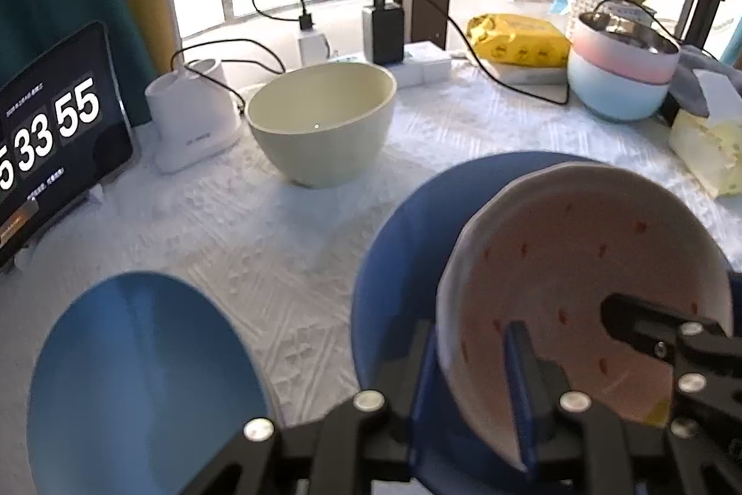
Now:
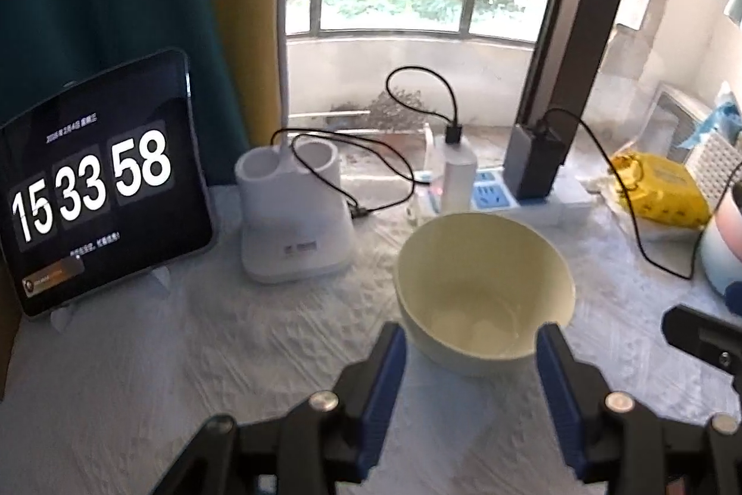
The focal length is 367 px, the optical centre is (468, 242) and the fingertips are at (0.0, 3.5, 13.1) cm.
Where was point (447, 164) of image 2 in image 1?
[299, 40]
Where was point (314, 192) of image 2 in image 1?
[204, 91]
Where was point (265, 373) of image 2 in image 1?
[166, 228]
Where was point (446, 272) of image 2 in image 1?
[292, 109]
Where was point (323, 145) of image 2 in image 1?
[210, 59]
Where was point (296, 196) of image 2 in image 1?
[191, 98]
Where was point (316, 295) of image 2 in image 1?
[209, 167]
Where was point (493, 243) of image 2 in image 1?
[329, 80]
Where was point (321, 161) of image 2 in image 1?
[208, 67]
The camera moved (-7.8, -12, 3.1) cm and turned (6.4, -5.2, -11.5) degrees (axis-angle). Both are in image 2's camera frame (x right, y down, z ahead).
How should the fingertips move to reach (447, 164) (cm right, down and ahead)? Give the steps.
Match in image 1: (299, 40)
Lens distortion: too large to triangulate
Depth ≈ 27.9 cm
Right of the camera ≈ -1.6 cm
Down from the camera ≈ -6.1 cm
From the fingertips = (right, down, depth) - fingertips = (-1.6, -6.1, 27.9) - (0.0, 3.5, 13.1) = (-1.6, -9.6, 14.8) cm
Would closing now pinch that exact spot? no
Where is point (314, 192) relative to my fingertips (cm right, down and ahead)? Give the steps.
Match in image 1: (204, 91)
Lens distortion: too large to triangulate
Depth ≈ 26.7 cm
Right of the camera ≈ -12.1 cm
Down from the camera ≈ -4.0 cm
From the fingertips = (right, down, depth) - fingertips = (-12.1, -4.0, 26.7) - (0.0, 3.5, 13.1) = (-12.1, -7.5, 13.6) cm
Would closing now pinch that exact spot? no
